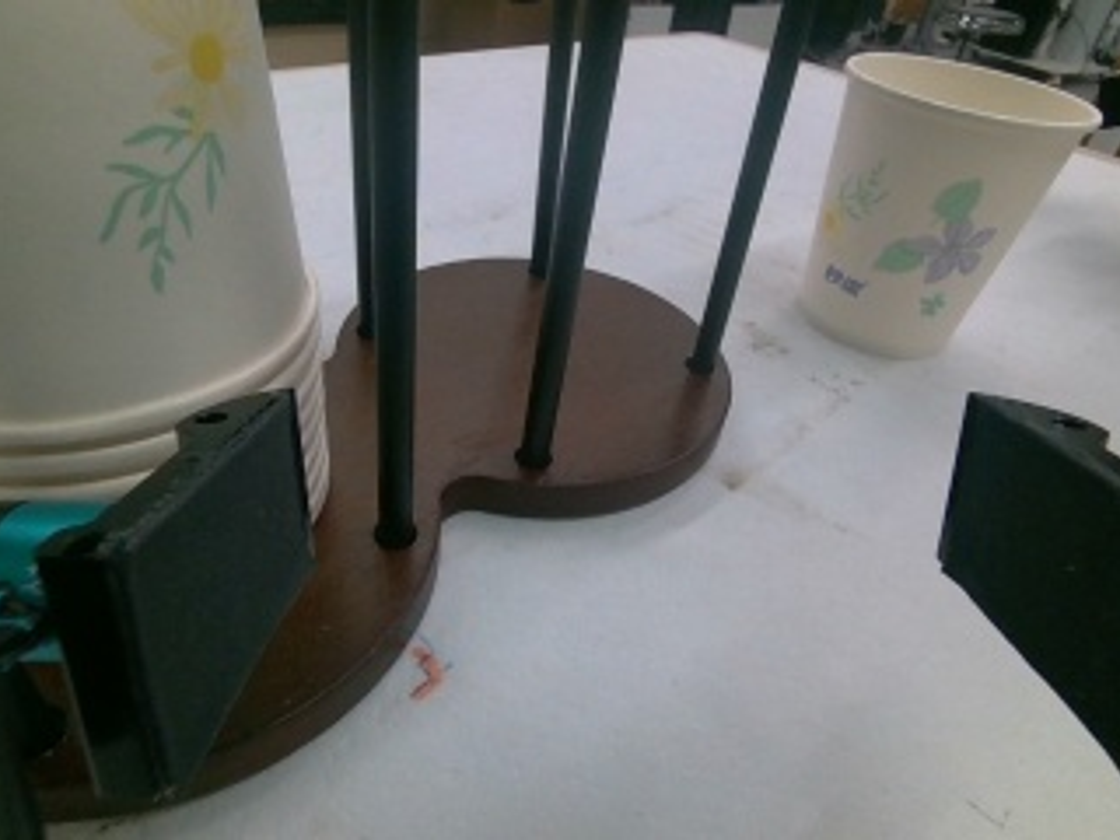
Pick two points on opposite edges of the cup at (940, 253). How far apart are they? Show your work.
Actual size ≈ 9.8 cm
Opposite edges: (920, 355), (979, 67)
Apparent size = √((979 − 920)² + (355 − 67)²) = 294 px
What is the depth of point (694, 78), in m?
0.530
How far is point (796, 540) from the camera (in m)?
0.179
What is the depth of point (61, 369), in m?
0.097
